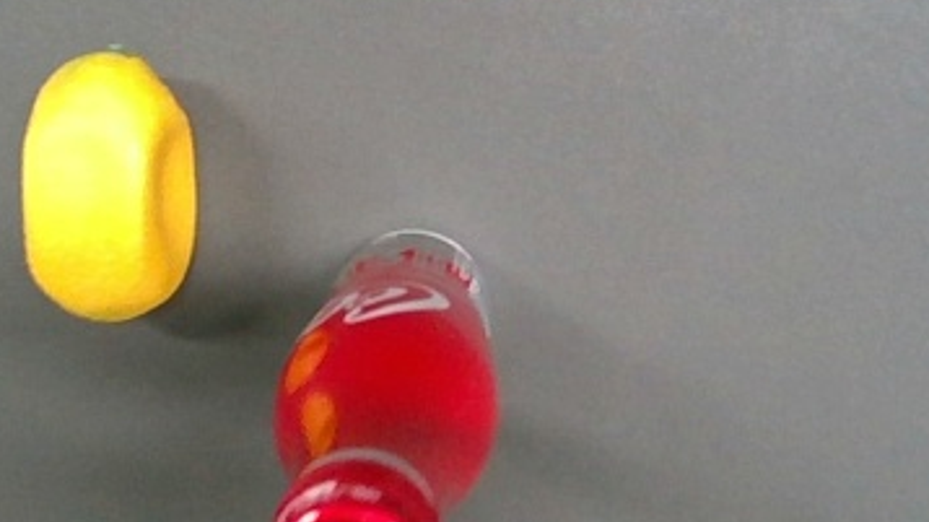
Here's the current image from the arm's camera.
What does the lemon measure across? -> 2in
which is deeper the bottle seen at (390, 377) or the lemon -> The lemon
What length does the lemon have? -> 3in
